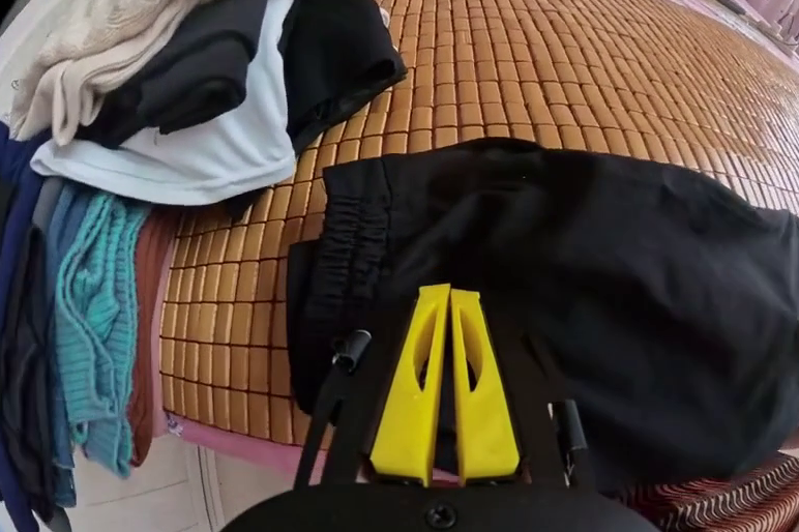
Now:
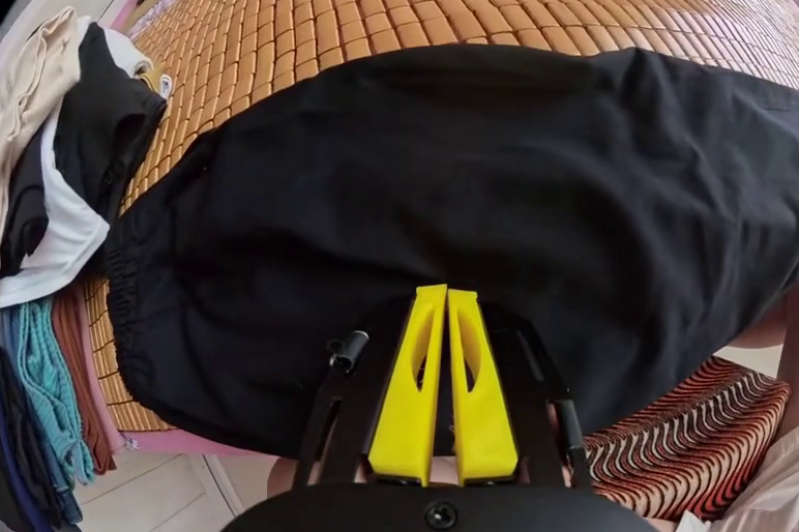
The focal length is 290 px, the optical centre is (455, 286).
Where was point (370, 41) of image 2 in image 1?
[640, 138]
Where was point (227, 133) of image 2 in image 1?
[588, 167]
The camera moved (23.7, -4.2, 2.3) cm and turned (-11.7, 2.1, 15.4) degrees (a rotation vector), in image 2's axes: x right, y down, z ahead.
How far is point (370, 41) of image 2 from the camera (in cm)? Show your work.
Match in image 1: (640, 138)
Lens distortion: too large to triangulate
Estimated depth ≈ 22.1 cm
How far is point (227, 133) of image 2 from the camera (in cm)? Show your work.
Match in image 1: (588, 167)
Lens distortion: too large to triangulate
Estimated depth ≈ 16.1 cm
